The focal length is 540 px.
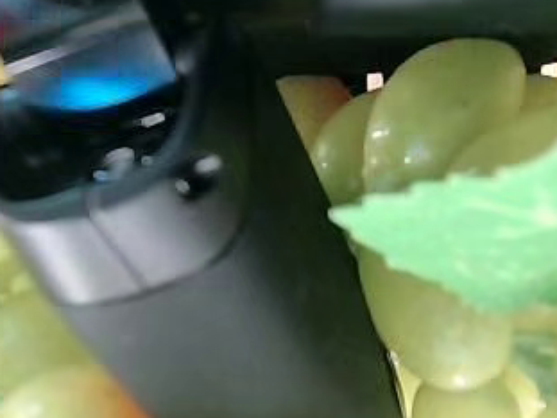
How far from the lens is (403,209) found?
6.1 centimetres

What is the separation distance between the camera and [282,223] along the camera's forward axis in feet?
0.21

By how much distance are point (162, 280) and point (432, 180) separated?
0.131ft

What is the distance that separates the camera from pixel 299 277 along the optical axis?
0.221ft

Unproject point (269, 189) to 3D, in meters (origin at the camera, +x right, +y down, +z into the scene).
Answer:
(-0.001, -0.002, 0.062)

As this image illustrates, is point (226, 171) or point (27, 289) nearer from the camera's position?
point (226, 171)

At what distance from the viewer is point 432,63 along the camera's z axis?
0.07m

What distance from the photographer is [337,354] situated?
7.5 cm

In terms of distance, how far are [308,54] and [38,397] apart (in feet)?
0.20

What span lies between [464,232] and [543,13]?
1.06 inches

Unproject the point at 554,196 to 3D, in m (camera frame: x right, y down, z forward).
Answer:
(0.031, -0.002, 0.058)

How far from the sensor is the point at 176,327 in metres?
0.06

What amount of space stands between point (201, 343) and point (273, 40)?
40 millimetres

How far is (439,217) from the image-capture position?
61mm

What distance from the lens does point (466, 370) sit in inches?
3.15

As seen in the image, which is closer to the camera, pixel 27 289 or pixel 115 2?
pixel 115 2

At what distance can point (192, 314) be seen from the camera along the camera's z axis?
0.203 feet

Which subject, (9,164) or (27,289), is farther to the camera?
(27,289)

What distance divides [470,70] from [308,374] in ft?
0.15

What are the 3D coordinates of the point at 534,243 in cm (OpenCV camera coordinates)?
(3.2, 0.4, 6.4)
